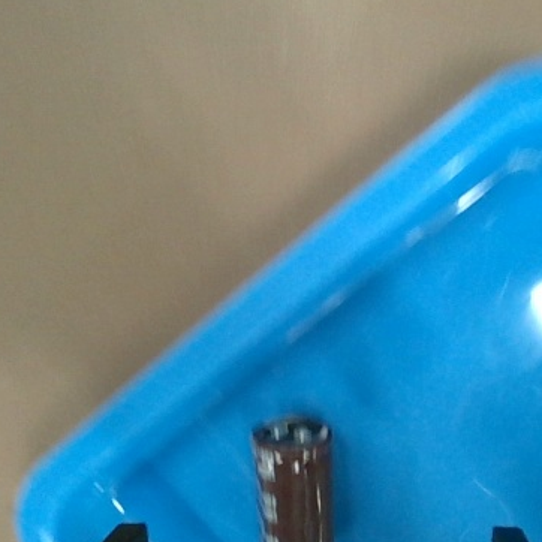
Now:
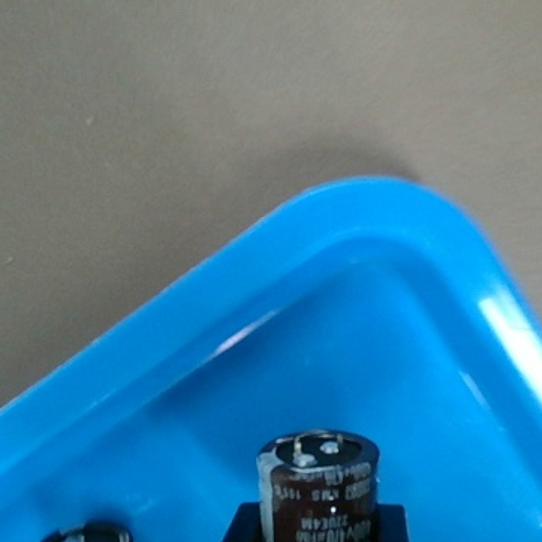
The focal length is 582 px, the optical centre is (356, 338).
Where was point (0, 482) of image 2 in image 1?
[229, 370]
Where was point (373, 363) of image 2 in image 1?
[540, 246]
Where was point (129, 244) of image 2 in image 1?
[318, 159]
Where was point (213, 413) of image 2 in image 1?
[397, 306]
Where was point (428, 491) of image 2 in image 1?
out of view
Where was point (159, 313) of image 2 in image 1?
[376, 194]
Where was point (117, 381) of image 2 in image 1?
[340, 259]
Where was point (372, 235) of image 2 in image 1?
out of view
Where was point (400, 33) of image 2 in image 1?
out of view
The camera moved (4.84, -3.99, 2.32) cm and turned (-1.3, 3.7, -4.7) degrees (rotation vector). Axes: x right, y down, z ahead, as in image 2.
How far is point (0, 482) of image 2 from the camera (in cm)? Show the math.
Match in image 1: (229, 370)
Lens distortion: small
Corrected for the turn = (229, 370) rotated by (1.3, -3.7, 4.7) degrees = (187, 345)
Disparity in x = 187 − 0 = 187 px
Pixels from centre = 187 − 356 = -169 px
Depth = (focal length × move right − pixels from centre × move ahead) / disparity = (582 × 4.84 − (-169) × 2.32) / 187 = (2816.88 − (-392.08)) / 187 = 3208.96 / 187 = 17.2 cm
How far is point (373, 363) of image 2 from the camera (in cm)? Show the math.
Match in image 1: (540, 246)
Lens distortion: small
Corrected for the turn = (540, 246) rotated by (1.3, -3.7, 4.7) degrees = (507, 248)
Disparity in x = 507 − 373 = 134 px
Pixels from centre = 507 − 356 = 151 px
Depth = (focal length × move right − pixels from centre × move ahead) / disparity = (582 × 4.84 − 151 × 2.32) / 134 = (2816.88 − 350.32) / 134 = 2466.56 / 134 = 18.4 cm
